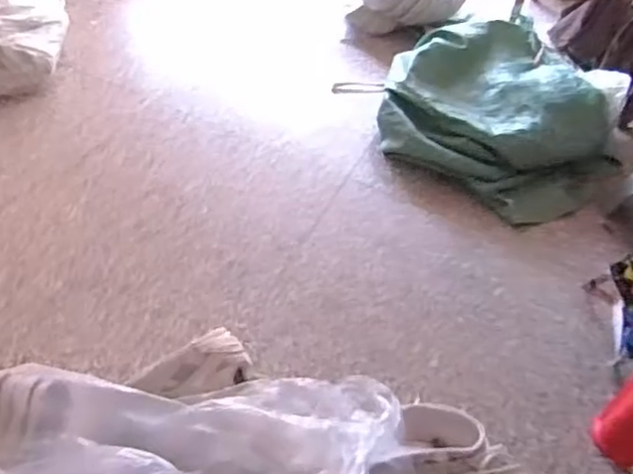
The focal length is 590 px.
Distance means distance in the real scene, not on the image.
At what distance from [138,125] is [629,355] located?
1.216 metres

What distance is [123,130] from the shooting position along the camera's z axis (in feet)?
4.820

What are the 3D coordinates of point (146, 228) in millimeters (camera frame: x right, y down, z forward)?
(-374, -22, 1280)

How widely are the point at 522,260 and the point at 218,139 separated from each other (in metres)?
0.794

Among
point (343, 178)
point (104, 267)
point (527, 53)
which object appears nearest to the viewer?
point (104, 267)

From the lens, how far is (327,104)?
166.3 centimetres

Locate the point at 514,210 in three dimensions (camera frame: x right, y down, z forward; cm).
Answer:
(45.9, -6.6, 138.7)

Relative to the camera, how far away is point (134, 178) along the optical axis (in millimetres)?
1369

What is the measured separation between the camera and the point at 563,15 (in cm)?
201.8

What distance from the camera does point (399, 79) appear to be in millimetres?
1533

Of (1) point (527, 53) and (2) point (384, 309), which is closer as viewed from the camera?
(2) point (384, 309)

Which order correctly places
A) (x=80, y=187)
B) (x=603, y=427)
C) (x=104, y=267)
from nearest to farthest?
(x=603, y=427) < (x=104, y=267) < (x=80, y=187)

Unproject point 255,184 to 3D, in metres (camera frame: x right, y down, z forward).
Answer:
(-0.150, -0.131, 1.421)

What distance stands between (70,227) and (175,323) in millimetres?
343

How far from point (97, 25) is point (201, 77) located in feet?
1.216

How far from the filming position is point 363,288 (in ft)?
4.083

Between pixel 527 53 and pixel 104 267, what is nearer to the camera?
pixel 104 267

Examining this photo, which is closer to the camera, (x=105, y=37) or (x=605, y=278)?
(x=605, y=278)

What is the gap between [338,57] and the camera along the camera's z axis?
187.9cm

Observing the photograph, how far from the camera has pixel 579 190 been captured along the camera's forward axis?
139.6 cm

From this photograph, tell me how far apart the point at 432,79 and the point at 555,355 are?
0.747 m

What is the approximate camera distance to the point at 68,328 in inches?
43.72

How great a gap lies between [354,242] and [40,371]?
0.706 metres
